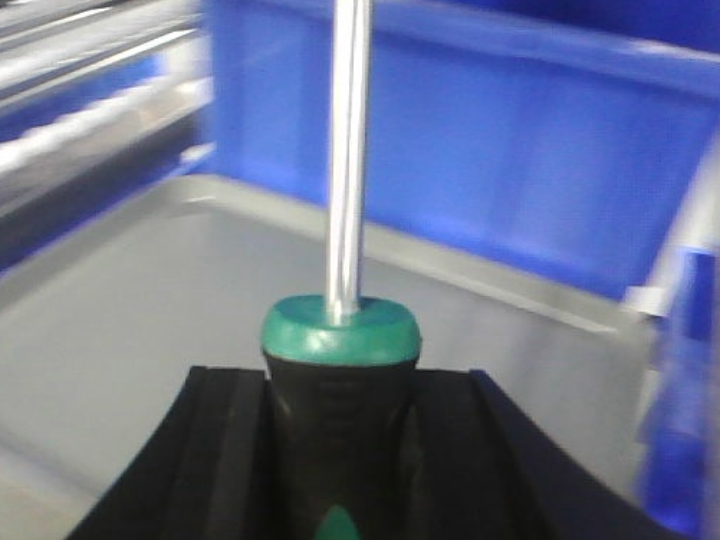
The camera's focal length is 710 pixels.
the spot at <559, 187> z-depth = 40.9cm
the spot at <587, 75> camera depth = 36.7cm
est. distance the spot at <627, 470> to the spot at <587, 75> = 19.6cm
estimated depth of the spot at <131, 332> = 39.2cm
depth at the spot at <433, 306> = 43.1cm
the spot at <131, 332>–the spot at <559, 187> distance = 25.4cm
the spot at <453, 214> camera range = 44.9cm
